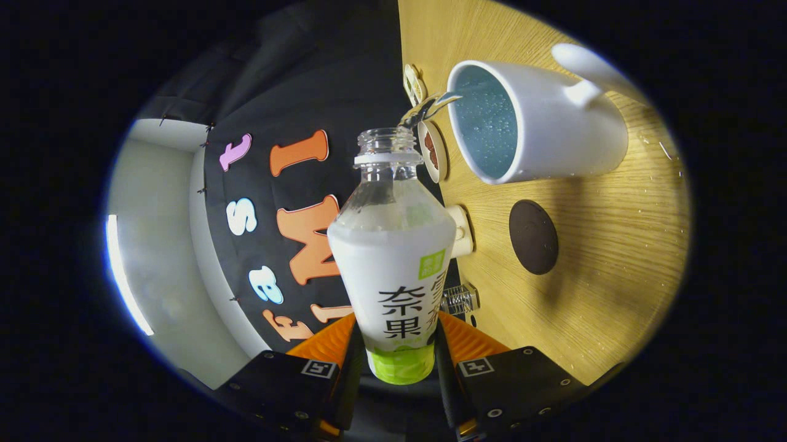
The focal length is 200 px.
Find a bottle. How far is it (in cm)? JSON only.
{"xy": [393, 264], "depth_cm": 7.5}
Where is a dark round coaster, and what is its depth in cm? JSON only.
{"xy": [533, 236], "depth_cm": 21.9}
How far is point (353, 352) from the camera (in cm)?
8.8
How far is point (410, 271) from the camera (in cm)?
7.8
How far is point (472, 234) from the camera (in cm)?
44.1
